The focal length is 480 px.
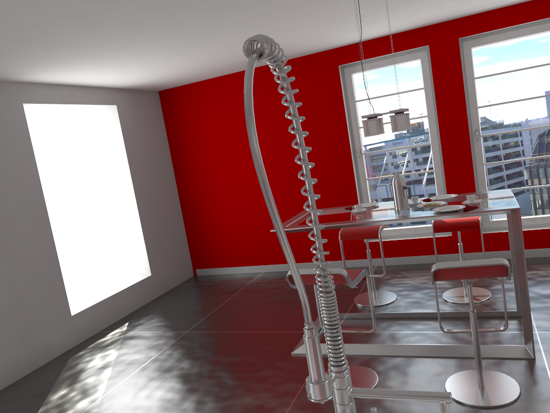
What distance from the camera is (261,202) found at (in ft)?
20.3

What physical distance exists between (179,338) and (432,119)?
3.56 metres

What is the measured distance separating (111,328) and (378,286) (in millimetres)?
2862

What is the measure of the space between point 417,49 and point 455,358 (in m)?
3.44

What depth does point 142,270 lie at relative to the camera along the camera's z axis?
235 inches

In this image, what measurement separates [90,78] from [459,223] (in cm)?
382

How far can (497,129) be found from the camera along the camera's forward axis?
5108mm

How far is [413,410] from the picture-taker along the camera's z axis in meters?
2.75

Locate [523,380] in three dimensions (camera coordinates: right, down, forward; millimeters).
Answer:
(1495, 1043, 2860)

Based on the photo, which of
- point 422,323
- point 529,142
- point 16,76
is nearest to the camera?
point 422,323

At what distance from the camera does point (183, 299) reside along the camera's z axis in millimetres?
5716

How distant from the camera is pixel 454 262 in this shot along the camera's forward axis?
256cm

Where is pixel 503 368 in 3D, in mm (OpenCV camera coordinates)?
(1453, 1029, 3027)

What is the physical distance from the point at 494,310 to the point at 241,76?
12.8ft

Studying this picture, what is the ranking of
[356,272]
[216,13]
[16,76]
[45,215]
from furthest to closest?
[45,215] > [16,76] > [216,13] > [356,272]

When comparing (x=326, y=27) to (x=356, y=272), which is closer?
(x=356, y=272)

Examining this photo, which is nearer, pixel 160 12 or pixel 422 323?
pixel 160 12

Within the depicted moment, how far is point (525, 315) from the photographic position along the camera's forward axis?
3.09 metres

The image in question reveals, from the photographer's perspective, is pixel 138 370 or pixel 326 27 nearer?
pixel 138 370

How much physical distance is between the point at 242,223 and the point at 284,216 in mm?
621

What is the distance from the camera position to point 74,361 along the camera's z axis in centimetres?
434

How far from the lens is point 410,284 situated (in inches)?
192

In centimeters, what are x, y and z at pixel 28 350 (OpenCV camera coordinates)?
(-221, 129, 426)
